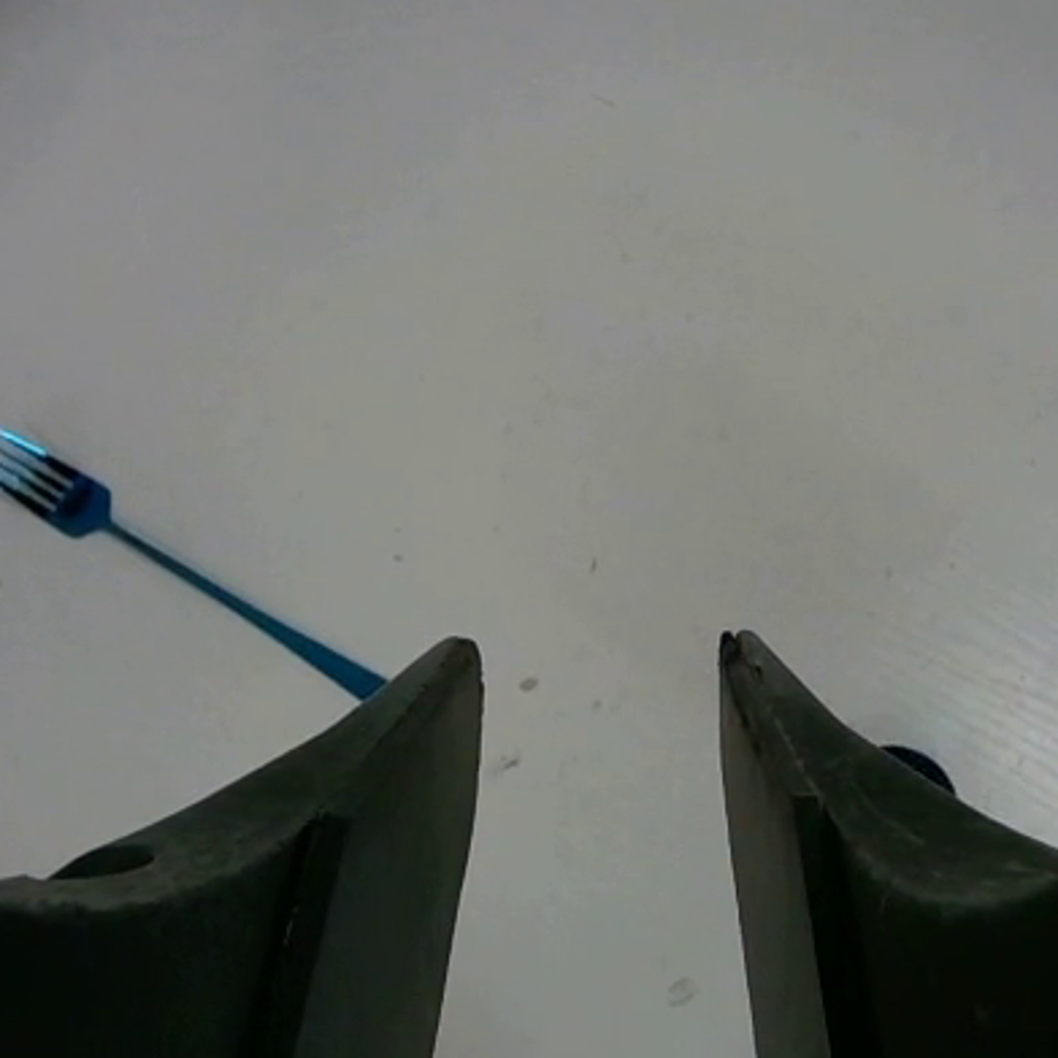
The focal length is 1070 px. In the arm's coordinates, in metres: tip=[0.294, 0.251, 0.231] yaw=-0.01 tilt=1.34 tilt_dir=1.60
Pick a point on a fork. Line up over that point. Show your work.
Fork: pixel (14, 464)
Spot straight below the gripper: (730, 870)
Error right in the image ≈ -0.273 m
Error up in the image ≈ 0.160 m
Image right, in the arm's axes = (cos(yaw), sin(yaw)) = (cos(-0.01), sin(-0.01)) = (1.000, -0.010)
Image up, in the arm's axes = (-sin(yaw), cos(yaw)) = (0.010, 1.000)
Move = error right × image right + error up × image up = -0.273 × (1.000, -0.010) + 0.160 × (0.010, 1.000) = (-0.271, 0.163) m
Target = tip + move = (0.294, 0.251) + (-0.271, 0.163) = (0.023, 0.414) m
Length of the move = √((-0.271)² + 0.163²) = 0.316 m
Already lined up (within 0.02 m)? 0.316 ≥ 0.02, so no
